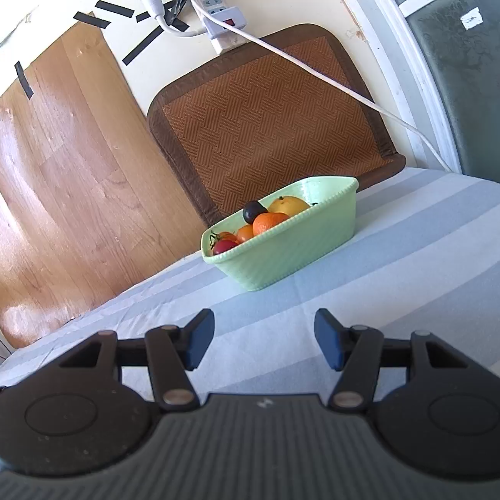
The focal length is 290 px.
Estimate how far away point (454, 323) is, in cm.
13.2
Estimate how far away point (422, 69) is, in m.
0.345
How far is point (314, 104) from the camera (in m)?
0.461
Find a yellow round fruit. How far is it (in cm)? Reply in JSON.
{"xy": [289, 205], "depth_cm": 29.8}
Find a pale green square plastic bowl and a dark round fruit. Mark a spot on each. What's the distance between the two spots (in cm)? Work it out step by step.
Pale green square plastic bowl: at (287, 247), depth ≈ 26.4 cm
Dark round fruit: at (253, 209), depth ≈ 29.1 cm
Offset across the image ≈ 5.1 cm
Depth offset = 29.1 − 26.4 = 2.7 cm
Straight-line distance = √(offset across the image² + depth offset²) = √(5.1² + 2.7²) = 5.8 cm
